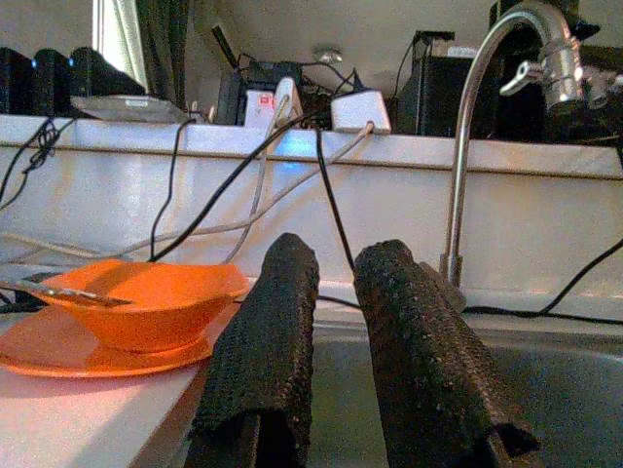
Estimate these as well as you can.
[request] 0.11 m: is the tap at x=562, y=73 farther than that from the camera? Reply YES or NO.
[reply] YES
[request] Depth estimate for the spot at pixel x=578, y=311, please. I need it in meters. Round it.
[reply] Around 0.53 m
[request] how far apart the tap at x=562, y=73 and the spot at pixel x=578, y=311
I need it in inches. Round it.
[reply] Around 15 in
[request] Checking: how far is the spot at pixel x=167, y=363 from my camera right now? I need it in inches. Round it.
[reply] Around 12 in
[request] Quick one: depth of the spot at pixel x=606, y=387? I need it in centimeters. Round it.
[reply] Around 42 cm
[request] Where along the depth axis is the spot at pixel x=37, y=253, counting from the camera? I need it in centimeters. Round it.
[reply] Around 53 cm
